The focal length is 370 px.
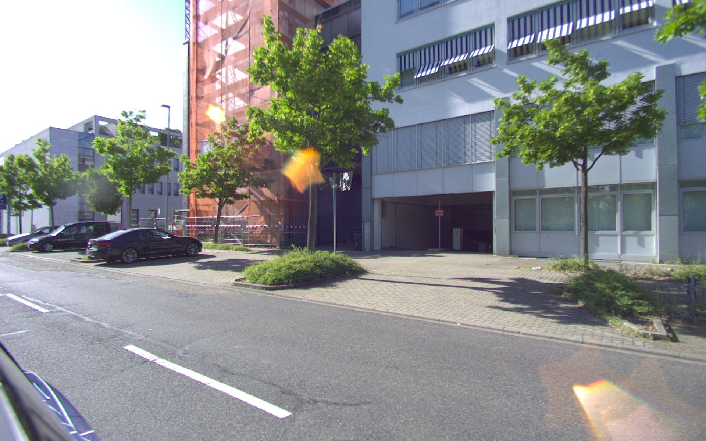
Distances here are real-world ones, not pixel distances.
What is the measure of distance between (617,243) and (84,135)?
7226 centimetres

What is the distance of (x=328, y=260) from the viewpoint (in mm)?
10777

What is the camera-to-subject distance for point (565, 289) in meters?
7.92

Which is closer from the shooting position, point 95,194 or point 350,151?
point 350,151

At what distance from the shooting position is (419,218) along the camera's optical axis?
2484cm

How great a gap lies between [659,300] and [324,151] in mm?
7845

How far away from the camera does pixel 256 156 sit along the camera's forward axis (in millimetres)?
20989

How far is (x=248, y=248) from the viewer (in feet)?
78.1

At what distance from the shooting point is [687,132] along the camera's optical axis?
1238 cm

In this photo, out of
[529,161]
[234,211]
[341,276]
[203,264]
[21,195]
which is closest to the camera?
[341,276]

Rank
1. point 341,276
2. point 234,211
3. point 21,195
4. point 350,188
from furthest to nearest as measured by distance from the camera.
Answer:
point 21,195 → point 234,211 → point 350,188 → point 341,276

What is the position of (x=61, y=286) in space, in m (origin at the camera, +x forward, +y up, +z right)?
(9.27, -1.66, -7.24)

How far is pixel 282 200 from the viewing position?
22.5m

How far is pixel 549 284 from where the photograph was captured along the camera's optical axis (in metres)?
8.91

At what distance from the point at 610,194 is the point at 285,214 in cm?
1636

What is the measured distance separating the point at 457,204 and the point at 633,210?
1145cm

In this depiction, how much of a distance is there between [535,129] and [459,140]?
683 centimetres

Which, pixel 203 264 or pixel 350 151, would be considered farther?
pixel 203 264

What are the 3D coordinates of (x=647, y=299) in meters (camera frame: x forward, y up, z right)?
(5.94, -1.27, 4.85)

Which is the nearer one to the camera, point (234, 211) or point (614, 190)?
point (614, 190)

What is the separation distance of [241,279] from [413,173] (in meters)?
10.7

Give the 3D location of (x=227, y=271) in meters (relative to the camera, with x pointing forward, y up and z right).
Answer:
(12.70, -1.74, -4.16)

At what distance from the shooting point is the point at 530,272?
11.0 metres
